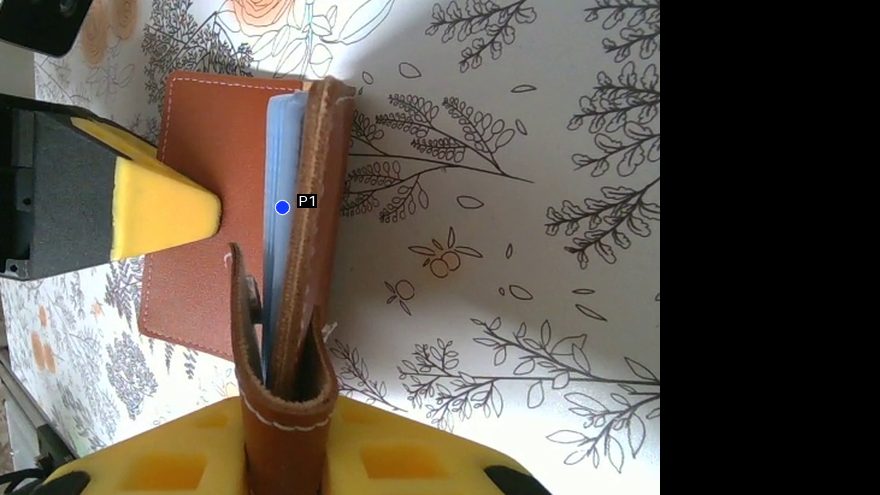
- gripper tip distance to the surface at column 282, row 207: 4.2 centimeters.
